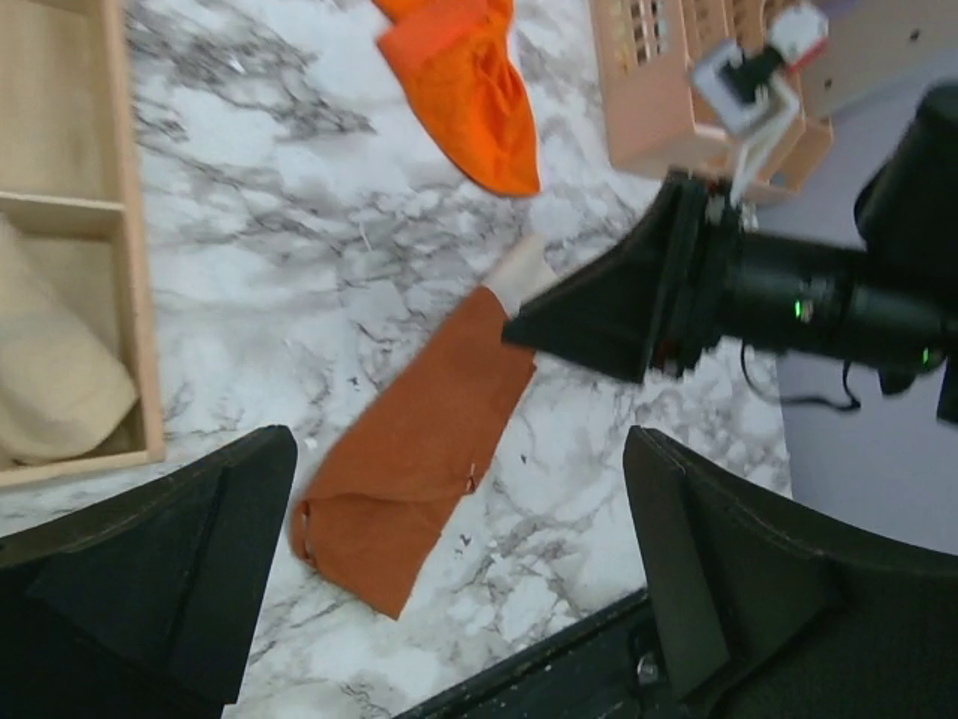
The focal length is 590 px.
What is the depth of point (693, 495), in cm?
10.0
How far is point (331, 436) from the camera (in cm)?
35.4
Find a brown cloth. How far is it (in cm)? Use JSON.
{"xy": [386, 487], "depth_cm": 35.8}
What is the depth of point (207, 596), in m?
0.101
